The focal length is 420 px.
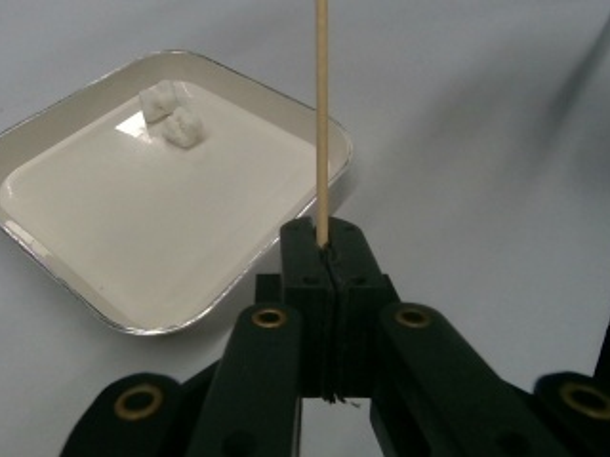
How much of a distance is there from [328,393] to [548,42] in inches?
13.71

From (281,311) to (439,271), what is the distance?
13.7 centimetres

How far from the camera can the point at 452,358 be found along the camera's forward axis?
0.063m

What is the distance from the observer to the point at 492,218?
0.216 metres

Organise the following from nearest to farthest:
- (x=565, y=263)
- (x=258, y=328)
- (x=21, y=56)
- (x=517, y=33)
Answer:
(x=258, y=328) → (x=565, y=263) → (x=21, y=56) → (x=517, y=33)

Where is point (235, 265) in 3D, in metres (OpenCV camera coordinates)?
(-0.032, 0.017, 0.185)

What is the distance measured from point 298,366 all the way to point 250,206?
0.151 m

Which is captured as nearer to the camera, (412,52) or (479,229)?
(479,229)

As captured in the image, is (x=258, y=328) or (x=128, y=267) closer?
(x=258, y=328)

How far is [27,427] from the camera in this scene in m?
0.139

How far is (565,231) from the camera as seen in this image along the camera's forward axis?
21.4cm

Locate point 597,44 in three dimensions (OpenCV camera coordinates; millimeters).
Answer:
(220, -139, 328)

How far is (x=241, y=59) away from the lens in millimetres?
286

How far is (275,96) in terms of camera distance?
0.771ft

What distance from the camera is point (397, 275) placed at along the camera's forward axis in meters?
0.191

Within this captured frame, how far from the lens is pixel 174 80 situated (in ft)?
0.854

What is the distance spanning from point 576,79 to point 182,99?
10.55 inches
